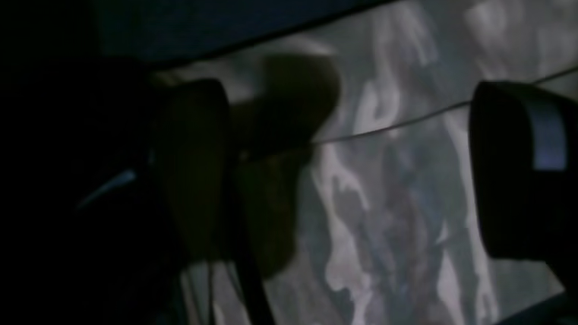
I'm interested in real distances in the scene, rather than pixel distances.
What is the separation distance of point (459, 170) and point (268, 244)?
0.10 metres

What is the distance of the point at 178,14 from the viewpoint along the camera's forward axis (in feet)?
0.49

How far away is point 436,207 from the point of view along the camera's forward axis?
0.19 meters

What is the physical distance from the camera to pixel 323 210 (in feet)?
0.58

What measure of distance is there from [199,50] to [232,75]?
1.4cm

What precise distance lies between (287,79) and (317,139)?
28mm

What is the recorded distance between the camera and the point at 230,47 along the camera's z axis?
0.16m

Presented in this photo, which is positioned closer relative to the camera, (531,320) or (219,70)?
(219,70)

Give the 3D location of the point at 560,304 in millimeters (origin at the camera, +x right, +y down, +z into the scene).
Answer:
(166, 88, 233)

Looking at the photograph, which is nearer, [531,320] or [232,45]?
[232,45]

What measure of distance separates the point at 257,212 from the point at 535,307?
17.8 cm

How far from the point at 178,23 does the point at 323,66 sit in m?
0.06

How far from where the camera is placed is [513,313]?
22.0cm

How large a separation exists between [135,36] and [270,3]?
0.05 metres

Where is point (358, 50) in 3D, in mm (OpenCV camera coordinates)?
(30, -48, 171)

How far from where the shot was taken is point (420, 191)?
0.622 feet

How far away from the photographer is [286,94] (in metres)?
0.17

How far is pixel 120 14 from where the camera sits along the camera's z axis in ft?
0.48

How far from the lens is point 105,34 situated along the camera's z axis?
14.6 cm

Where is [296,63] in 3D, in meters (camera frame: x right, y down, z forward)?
(0.003, -0.040, 0.165)
